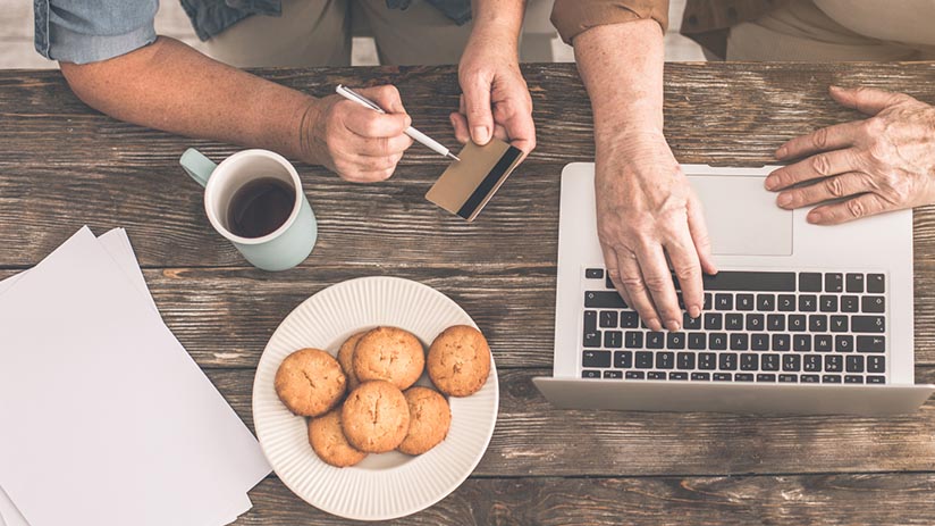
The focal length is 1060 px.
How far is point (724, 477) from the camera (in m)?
0.949
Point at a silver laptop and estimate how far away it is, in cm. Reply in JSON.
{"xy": [749, 319], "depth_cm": 95.1}
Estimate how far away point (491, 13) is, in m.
1.030
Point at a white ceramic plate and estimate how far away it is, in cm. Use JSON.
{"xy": [388, 468], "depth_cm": 91.0}
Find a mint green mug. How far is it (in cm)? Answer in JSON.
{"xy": [227, 188], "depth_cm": 92.8}
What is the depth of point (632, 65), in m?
1.005
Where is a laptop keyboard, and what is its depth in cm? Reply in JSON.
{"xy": [747, 332], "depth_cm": 94.8}
